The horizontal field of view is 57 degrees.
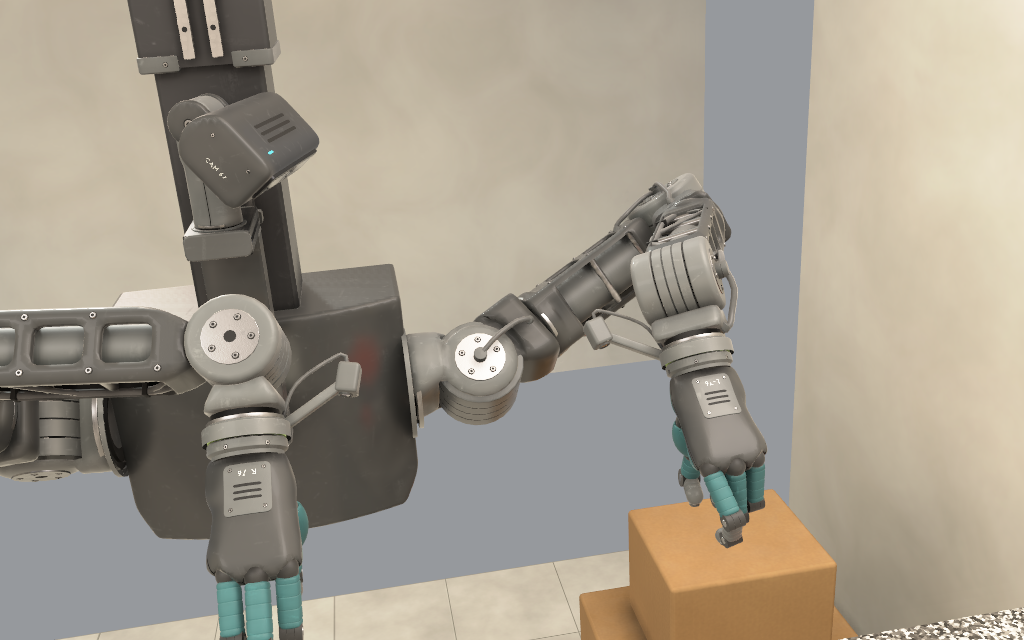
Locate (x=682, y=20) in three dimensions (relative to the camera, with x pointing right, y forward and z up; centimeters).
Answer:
(61.7, 341.6, 108.4)

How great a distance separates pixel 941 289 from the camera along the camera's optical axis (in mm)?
1760

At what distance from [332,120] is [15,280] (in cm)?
124.9

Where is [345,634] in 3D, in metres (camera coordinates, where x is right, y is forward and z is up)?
(-0.420, 2.380, -0.793)

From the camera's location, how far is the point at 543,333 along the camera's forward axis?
110.7cm

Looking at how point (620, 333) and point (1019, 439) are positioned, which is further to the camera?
point (620, 333)

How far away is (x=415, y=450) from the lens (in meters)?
1.14

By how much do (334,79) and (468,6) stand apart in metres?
0.53

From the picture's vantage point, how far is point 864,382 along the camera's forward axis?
81.98 inches

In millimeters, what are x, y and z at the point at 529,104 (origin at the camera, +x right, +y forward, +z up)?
(63, 3424, 781)

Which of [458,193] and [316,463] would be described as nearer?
[316,463]

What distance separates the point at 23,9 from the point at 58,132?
39.7 cm

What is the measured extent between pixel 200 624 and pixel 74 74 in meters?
1.86

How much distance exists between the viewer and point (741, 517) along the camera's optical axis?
772 millimetres

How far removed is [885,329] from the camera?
77.57 inches

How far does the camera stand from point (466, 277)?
3607mm

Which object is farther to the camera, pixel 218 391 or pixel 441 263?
pixel 441 263

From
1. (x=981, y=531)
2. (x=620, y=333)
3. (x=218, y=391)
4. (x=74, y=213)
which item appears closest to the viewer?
(x=218, y=391)

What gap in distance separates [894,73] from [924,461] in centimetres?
76.6

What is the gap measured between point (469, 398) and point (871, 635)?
52.2 cm

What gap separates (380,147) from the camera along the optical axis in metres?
3.38

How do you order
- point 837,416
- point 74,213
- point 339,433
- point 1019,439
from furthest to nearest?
point 74,213
point 837,416
point 1019,439
point 339,433

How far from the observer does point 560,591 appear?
2490 mm
